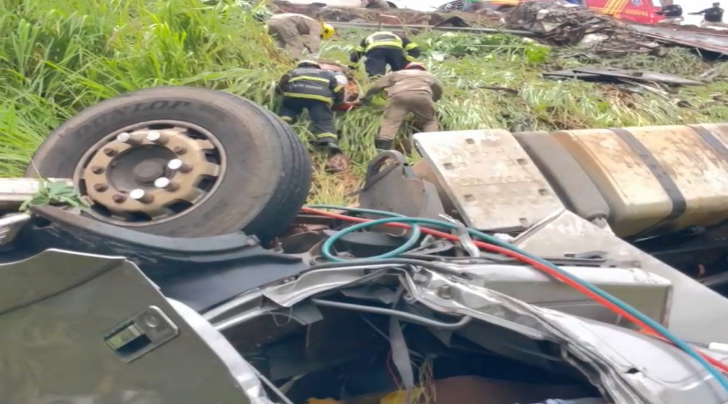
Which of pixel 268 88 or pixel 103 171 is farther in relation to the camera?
pixel 268 88

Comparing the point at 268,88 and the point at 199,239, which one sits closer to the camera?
the point at 199,239

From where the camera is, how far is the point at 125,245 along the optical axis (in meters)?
1.78

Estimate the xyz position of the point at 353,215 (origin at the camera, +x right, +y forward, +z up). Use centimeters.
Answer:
(-4, 284, -5)

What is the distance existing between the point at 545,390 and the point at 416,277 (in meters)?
0.47

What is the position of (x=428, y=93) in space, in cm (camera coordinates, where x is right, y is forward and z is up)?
(41, 512, 69)

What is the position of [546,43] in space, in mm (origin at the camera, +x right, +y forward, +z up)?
(1852, 8117, 1611)

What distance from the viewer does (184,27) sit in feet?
16.6

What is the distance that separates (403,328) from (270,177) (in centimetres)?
65

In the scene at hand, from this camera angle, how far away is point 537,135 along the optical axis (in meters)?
3.27

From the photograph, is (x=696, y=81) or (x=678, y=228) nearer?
(x=678, y=228)

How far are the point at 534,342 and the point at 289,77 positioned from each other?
326 centimetres

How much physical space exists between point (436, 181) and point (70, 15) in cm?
300

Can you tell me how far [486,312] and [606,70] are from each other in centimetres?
562

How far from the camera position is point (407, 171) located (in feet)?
8.98

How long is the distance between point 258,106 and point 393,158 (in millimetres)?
506

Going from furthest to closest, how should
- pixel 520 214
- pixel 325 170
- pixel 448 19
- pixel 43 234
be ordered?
pixel 448 19 → pixel 325 170 → pixel 520 214 → pixel 43 234

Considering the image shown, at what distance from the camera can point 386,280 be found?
1975mm

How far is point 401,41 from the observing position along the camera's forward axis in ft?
20.9

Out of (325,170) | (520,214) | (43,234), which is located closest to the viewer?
(43,234)

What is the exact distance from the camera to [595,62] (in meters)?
7.49

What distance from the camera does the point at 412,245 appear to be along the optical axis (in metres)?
2.21

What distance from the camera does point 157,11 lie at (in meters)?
5.05
